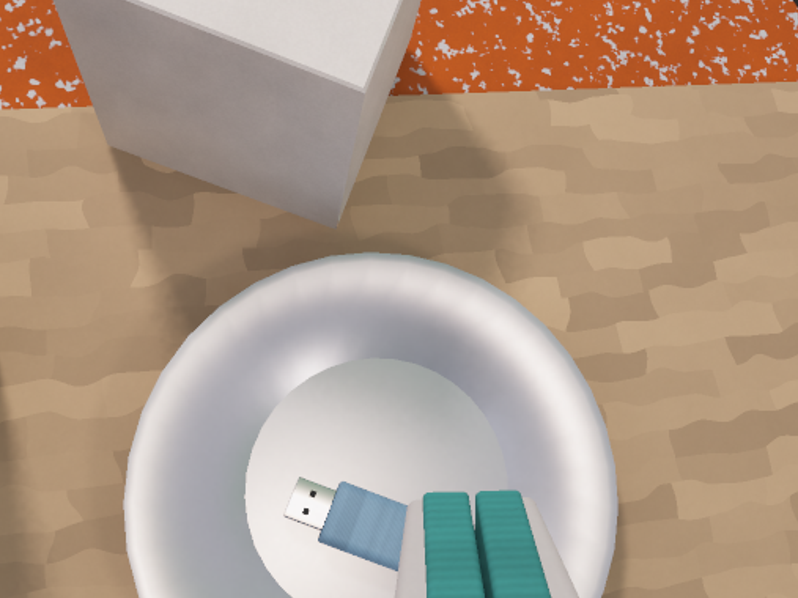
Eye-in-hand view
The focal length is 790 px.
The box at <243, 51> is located 13 cm from the end effector's fingertips.
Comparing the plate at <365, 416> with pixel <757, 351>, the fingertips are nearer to the plate.
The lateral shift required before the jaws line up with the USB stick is 3 cm left.
